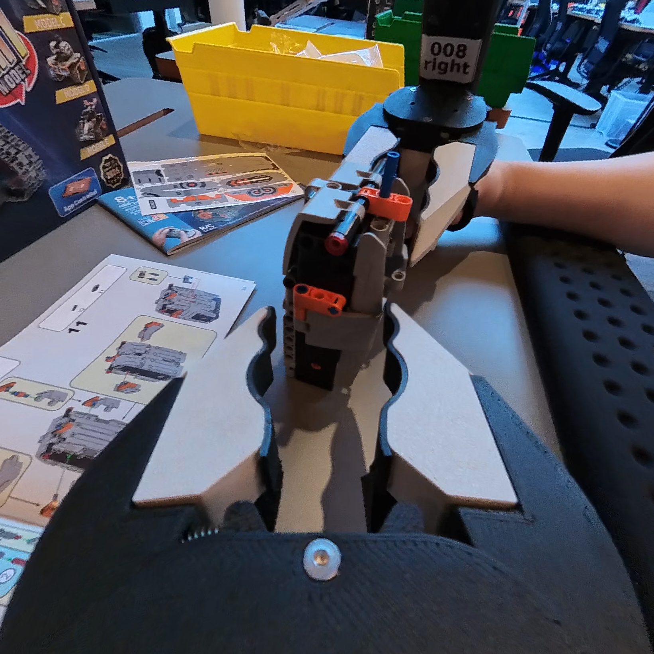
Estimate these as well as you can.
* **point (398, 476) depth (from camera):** 0.069 metres.
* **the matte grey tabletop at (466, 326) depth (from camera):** 0.247 metres.
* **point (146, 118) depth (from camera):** 0.505 metres.
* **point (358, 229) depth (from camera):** 0.121 metres.
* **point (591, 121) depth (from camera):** 3.461 metres.
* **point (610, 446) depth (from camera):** 0.165 metres.
